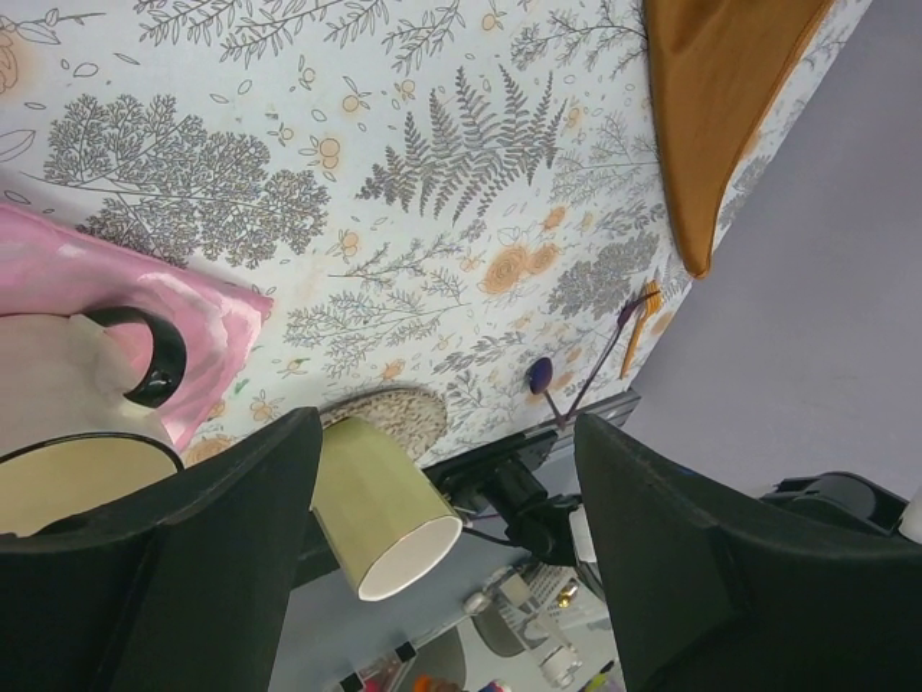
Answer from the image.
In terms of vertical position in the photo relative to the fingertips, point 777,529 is further down.
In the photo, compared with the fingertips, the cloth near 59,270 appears higher.
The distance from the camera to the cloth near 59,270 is 22.2 cm.
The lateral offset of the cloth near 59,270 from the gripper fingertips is 15.4 cm left.
